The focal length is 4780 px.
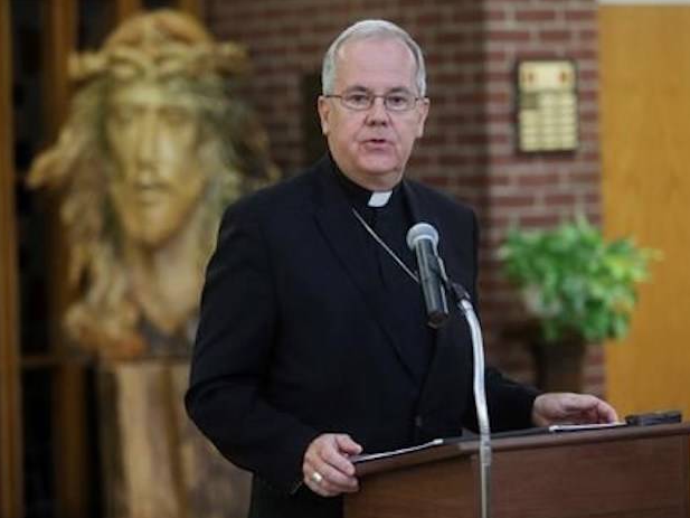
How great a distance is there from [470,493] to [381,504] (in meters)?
0.43

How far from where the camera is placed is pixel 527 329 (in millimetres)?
18626

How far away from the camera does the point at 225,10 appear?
2041 cm

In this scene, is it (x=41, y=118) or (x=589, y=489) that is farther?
(x=41, y=118)

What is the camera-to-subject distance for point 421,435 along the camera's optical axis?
9.18m

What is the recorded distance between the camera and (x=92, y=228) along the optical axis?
18.6 metres

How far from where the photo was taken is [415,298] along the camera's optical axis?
9.27 m

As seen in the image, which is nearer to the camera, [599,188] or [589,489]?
[589,489]

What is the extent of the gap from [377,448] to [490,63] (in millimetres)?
9720

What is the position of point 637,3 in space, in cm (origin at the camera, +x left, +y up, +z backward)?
(-121, 105, -1966)

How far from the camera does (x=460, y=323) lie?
9.36m

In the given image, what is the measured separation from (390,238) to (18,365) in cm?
1011

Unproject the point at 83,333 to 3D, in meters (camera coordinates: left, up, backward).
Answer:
(1.00, -0.29, -18.34)

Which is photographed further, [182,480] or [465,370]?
[182,480]

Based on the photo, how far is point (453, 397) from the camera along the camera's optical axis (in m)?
9.29

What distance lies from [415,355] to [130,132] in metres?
9.10

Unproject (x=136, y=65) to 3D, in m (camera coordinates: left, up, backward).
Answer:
(0.80, 0.75, -18.45)

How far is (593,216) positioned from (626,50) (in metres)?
0.79

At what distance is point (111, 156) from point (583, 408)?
930 centimetres

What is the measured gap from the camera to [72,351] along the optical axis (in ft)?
62.7

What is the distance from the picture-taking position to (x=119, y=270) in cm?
1844
